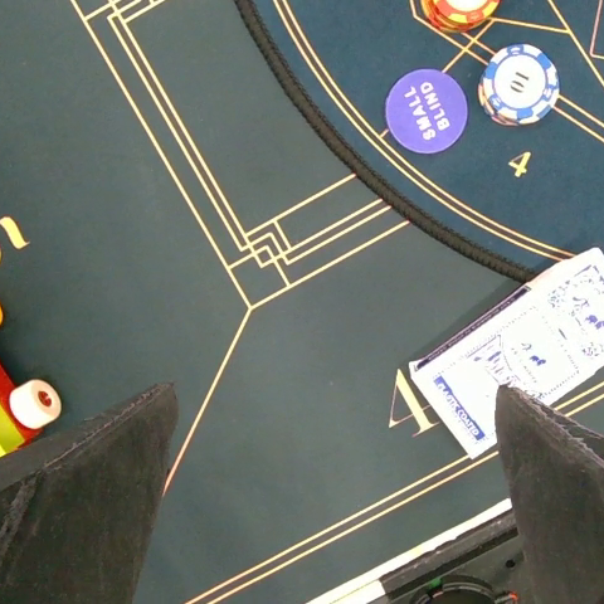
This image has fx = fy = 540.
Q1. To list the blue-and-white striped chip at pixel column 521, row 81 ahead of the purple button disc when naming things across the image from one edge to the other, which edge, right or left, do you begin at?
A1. right

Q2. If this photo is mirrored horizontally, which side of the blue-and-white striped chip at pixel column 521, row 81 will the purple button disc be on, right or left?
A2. right

